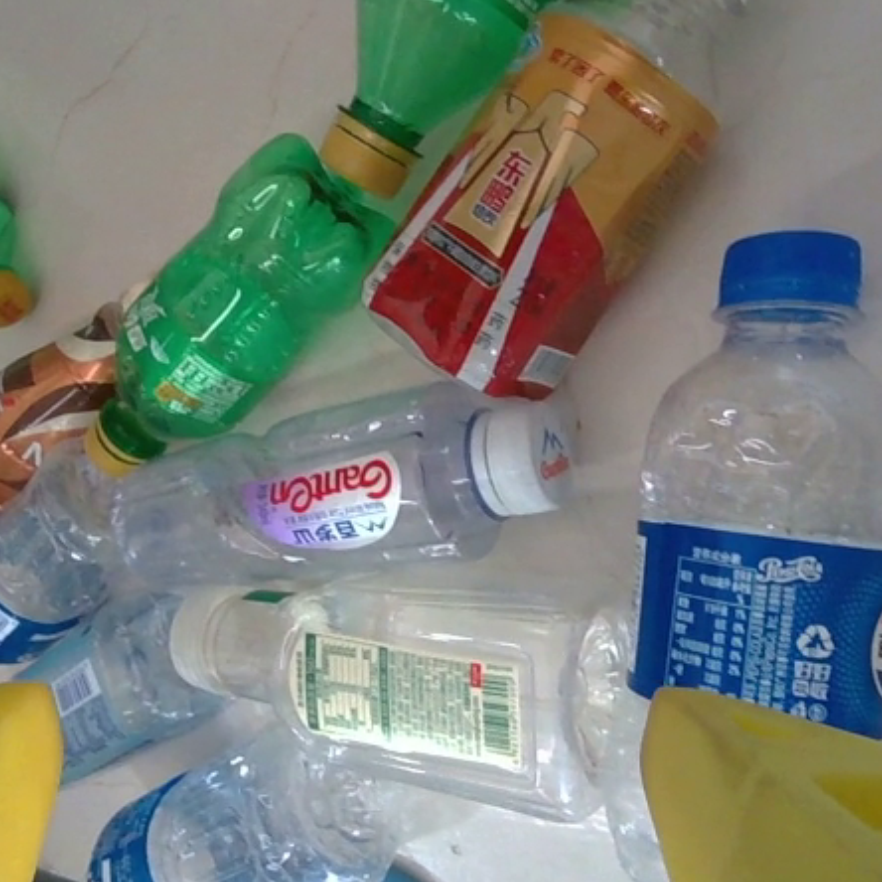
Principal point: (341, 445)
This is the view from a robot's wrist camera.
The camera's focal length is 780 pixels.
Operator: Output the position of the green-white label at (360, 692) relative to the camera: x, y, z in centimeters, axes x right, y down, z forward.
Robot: 0.5, 7.1, 22.3
